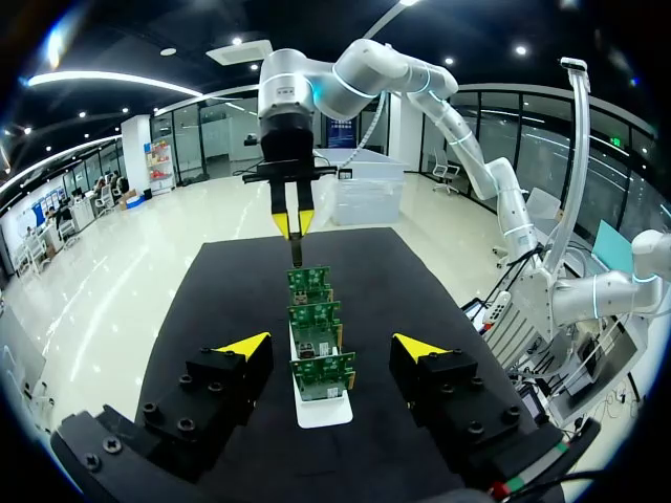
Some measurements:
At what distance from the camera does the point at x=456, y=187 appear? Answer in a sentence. Seen from the camera, the point at x=456, y=187 lies at a depth of 4374 millimetres.
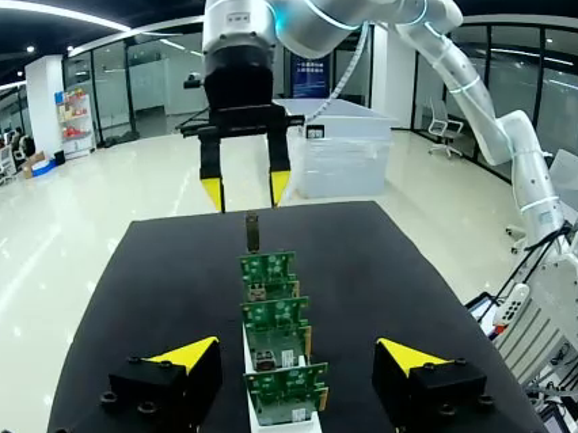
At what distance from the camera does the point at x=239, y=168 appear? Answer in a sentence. Seen from the camera, the point at x=239, y=168 lies at a depth of 3339 millimetres.
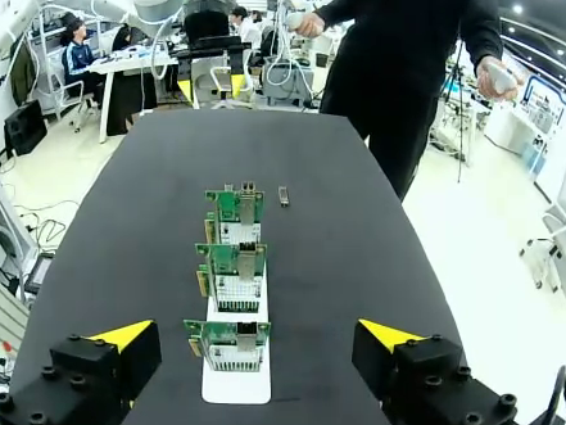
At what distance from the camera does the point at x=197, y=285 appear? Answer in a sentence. Seen from the camera, the point at x=197, y=285 lies at a depth of 360 millimetres.
